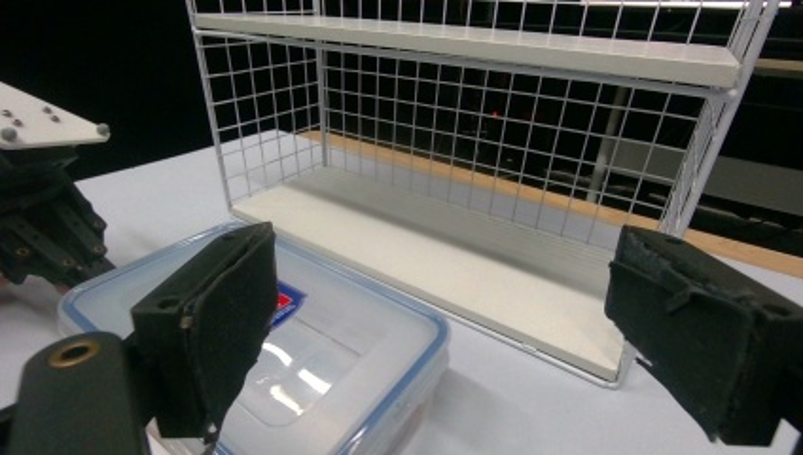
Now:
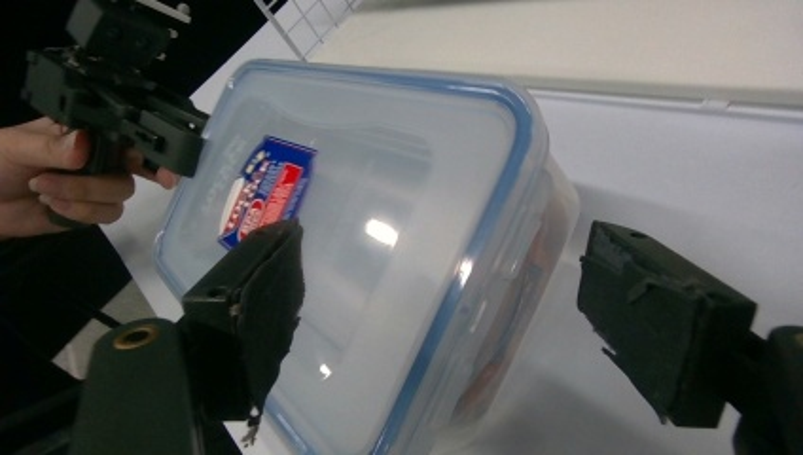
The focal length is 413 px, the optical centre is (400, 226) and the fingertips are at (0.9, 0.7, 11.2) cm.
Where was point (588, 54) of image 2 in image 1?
[461, 288]
